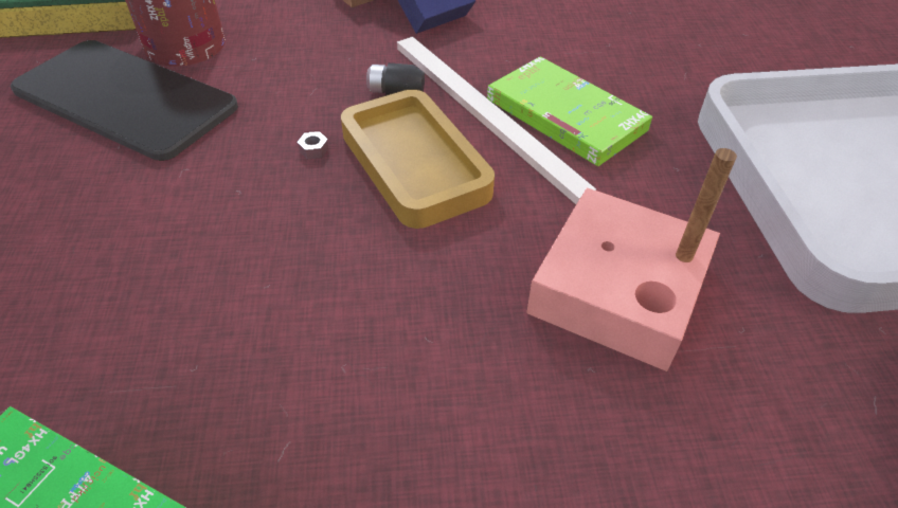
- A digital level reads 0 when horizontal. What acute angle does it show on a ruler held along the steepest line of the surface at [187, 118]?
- 0 deg
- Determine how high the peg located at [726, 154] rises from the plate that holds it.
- 7 centimeters
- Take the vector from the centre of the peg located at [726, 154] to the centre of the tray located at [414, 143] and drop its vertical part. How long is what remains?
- 17 centimeters
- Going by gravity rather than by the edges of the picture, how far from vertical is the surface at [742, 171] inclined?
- 0 deg
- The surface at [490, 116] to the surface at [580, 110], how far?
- 6 centimeters
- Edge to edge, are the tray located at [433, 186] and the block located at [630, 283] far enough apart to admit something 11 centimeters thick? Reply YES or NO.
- NO
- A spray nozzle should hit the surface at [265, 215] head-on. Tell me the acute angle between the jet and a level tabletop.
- 90 deg
